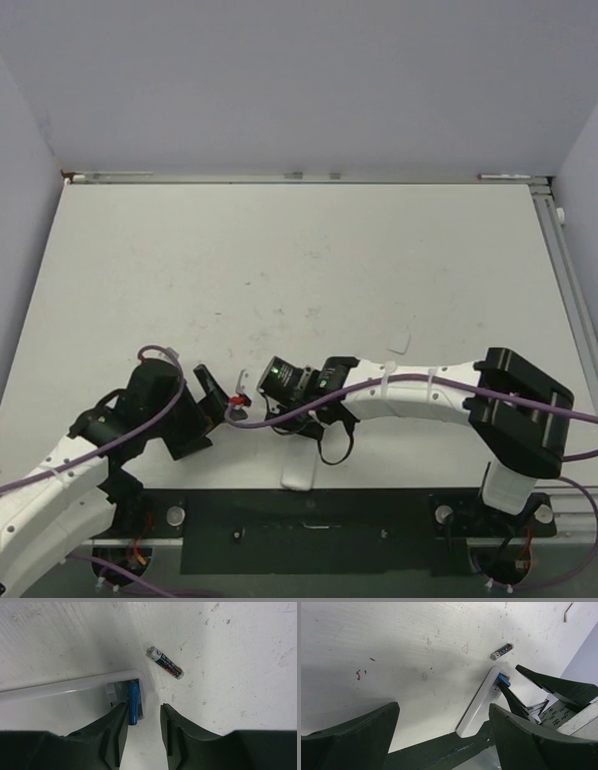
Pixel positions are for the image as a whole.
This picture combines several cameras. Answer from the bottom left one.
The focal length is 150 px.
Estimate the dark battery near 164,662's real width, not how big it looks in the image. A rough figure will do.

0.01 m.

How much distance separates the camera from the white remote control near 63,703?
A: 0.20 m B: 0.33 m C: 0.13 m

C

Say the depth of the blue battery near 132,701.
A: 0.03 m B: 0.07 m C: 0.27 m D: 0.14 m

D

